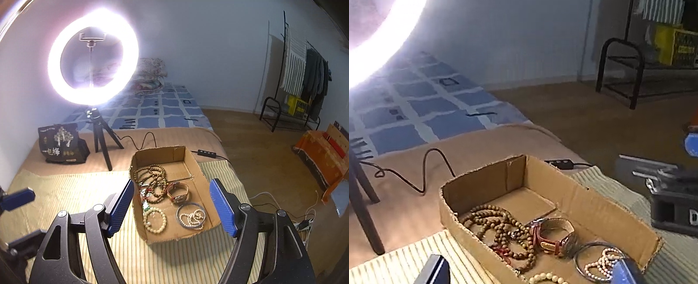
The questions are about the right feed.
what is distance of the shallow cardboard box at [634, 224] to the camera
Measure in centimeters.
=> 40.2 cm.
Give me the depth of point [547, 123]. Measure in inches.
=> 62.9 in.
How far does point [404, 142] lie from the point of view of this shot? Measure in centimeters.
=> 69.3 cm.
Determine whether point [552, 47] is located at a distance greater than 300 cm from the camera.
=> No.
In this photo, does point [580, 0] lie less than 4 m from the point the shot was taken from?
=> Yes.
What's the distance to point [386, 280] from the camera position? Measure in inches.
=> 13.9 in.
